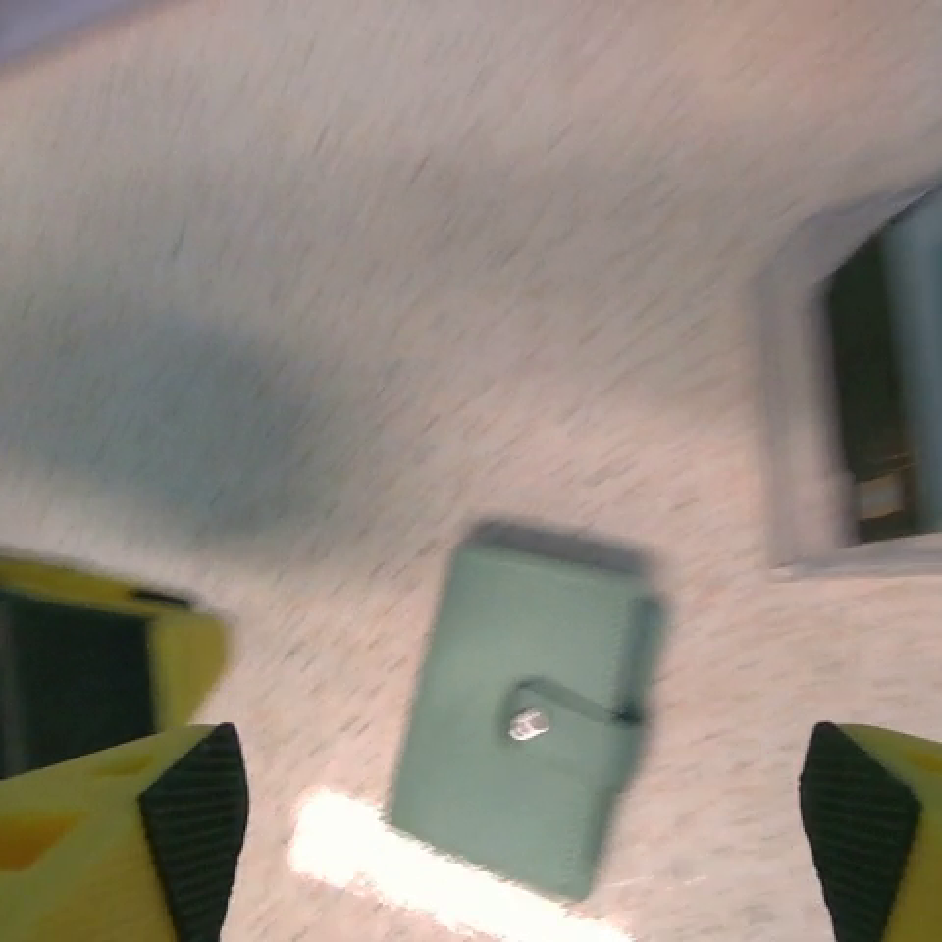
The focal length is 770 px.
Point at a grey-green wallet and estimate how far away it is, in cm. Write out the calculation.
Position in the image: (524, 734)
Endpoints: (491, 870), (567, 561)
Apparent span = √((567 − 491)² + (870 − 561)²) = 318 px
Physical span ≈ 10.9 cm
Distance from the camera = focal length × physical span ÷ apparent span = 770 × 10.9 ÷ 318 = 26.4 cm
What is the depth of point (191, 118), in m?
0.369
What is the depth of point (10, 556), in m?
0.223
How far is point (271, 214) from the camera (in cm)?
34.5
